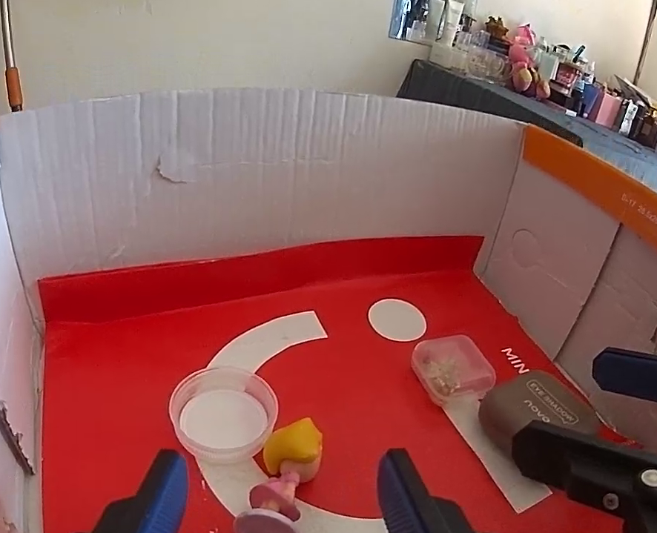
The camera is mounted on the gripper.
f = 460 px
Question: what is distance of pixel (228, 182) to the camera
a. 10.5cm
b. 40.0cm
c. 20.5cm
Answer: c

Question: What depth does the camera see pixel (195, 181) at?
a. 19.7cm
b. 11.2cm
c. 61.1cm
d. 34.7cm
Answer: a

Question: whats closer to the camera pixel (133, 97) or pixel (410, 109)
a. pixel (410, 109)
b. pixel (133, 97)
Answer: b

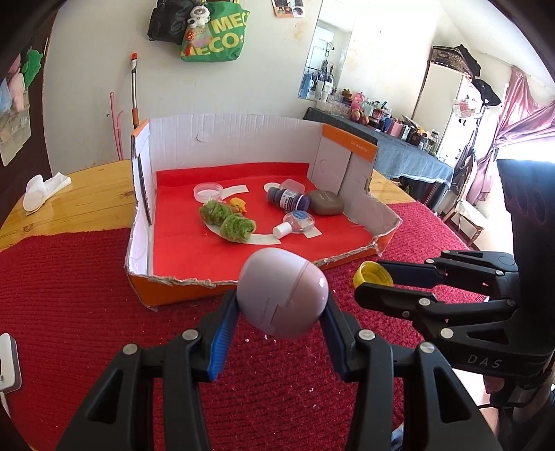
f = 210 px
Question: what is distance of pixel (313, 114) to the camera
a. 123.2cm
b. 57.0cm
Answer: a

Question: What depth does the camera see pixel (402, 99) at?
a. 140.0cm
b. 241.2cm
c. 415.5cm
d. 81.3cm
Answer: a

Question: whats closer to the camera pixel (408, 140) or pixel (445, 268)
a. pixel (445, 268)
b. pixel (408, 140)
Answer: a

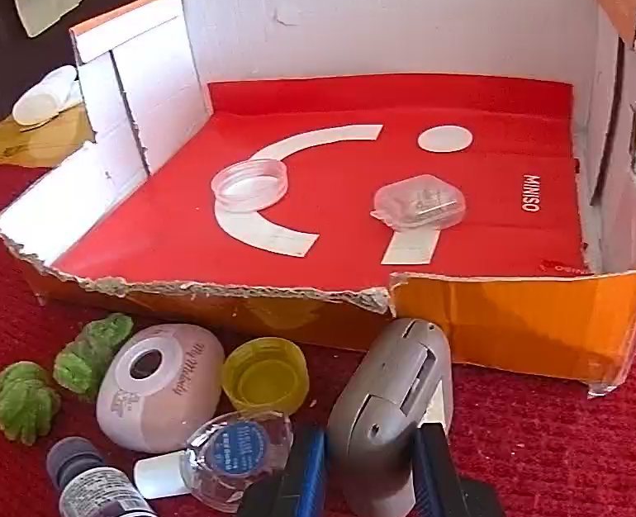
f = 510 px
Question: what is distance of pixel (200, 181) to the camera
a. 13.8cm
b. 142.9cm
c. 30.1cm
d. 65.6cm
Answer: c

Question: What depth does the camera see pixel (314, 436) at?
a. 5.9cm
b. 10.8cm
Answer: b

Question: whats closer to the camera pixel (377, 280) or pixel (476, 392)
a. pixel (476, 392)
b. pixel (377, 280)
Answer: a

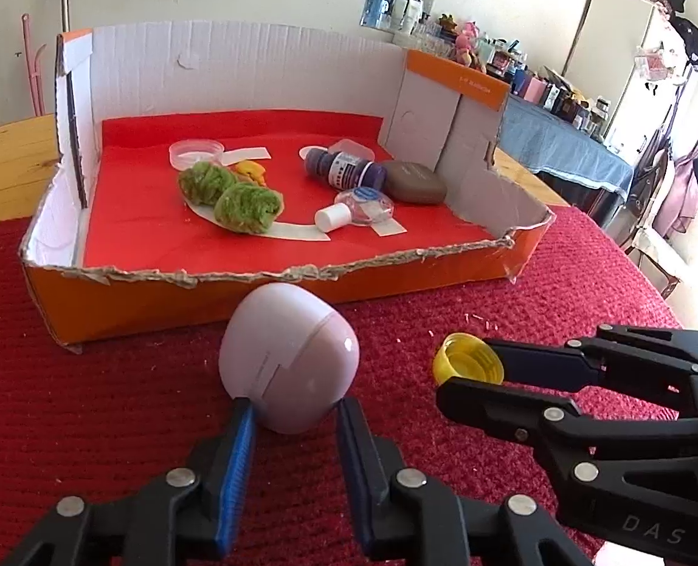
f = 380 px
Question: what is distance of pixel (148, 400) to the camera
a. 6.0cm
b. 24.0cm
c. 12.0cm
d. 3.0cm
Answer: c

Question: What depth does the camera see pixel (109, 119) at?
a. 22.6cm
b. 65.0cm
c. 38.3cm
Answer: a

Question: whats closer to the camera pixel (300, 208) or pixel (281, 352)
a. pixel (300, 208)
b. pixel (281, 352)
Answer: b

